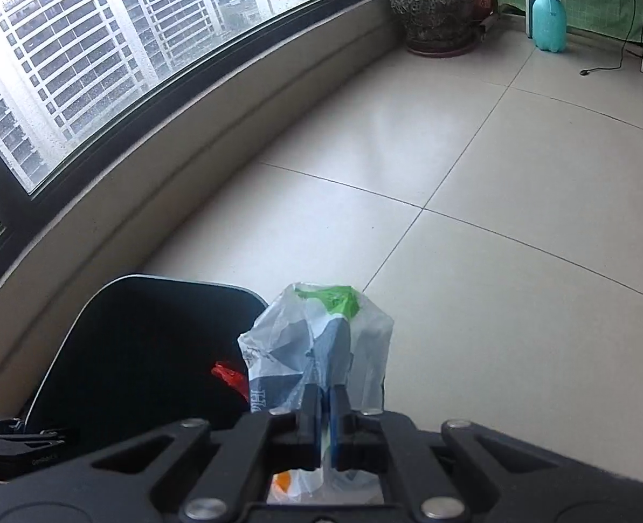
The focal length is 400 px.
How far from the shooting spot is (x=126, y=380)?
0.402 metres

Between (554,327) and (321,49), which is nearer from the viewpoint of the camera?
(554,327)

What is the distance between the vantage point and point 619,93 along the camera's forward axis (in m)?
0.882

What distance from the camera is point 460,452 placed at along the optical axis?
0.248 ft

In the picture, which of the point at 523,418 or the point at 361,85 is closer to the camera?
the point at 523,418

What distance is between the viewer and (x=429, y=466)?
0.220 feet

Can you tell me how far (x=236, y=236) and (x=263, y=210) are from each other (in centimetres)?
8.1

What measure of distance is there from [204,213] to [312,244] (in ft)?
0.969

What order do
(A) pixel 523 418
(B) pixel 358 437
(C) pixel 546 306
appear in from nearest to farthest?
(B) pixel 358 437 < (A) pixel 523 418 < (C) pixel 546 306

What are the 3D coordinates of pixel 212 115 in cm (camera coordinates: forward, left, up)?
(83.5, 24.5, 33.4)

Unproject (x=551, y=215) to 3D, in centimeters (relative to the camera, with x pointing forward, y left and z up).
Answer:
(64.5, -42.2, 9.4)

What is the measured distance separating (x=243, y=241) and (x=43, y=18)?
642mm

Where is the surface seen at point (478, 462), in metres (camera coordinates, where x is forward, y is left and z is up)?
(0.068, -0.032, -0.040)

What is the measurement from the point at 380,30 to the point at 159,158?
2.864 feet

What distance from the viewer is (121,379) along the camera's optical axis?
0.395m

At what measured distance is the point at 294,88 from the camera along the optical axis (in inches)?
39.20

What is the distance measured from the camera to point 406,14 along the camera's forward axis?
1.107 metres

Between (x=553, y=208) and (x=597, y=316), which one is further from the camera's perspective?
(x=553, y=208)

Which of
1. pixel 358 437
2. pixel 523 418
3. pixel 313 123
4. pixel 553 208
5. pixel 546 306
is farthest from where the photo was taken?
pixel 313 123

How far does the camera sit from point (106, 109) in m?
0.723

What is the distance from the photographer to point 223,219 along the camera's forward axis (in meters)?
0.833

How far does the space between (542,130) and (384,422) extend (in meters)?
0.959

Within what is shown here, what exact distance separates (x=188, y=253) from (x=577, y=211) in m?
0.778
